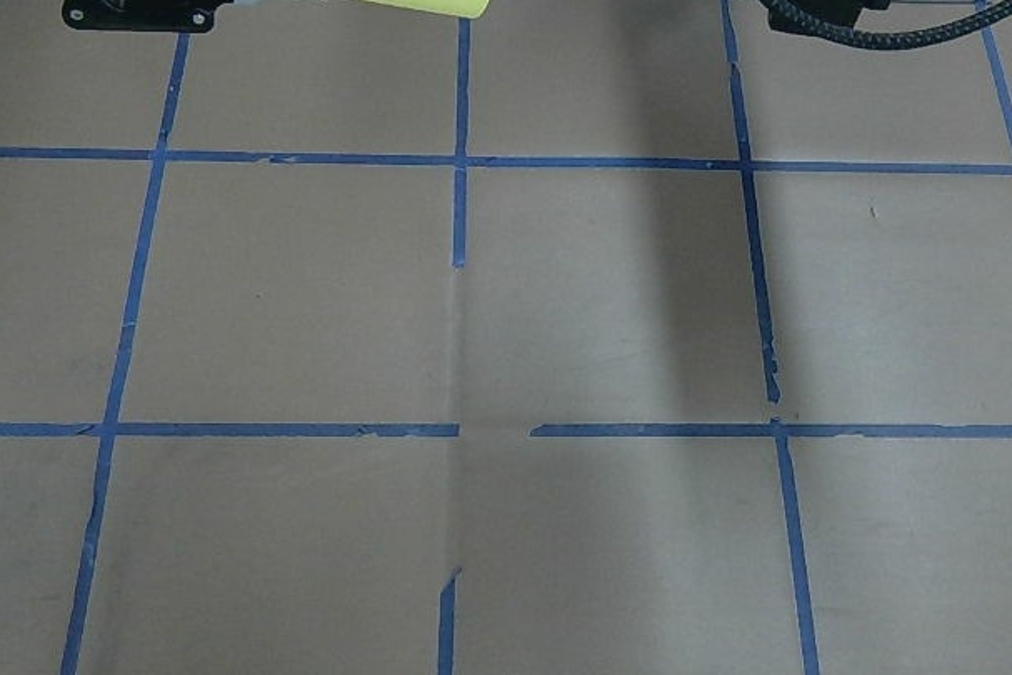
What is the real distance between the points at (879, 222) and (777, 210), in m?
0.084
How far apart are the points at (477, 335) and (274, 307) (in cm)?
16.0
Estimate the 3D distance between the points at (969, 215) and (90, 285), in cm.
71.1
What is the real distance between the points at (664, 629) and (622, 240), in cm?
30.7
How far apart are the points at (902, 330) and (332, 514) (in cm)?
45.7
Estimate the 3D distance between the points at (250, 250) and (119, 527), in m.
0.232
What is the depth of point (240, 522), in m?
0.809
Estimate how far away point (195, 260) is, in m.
0.911
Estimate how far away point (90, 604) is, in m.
0.776
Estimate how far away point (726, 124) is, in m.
1.002
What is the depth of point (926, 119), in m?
1.018
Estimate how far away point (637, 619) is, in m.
0.791
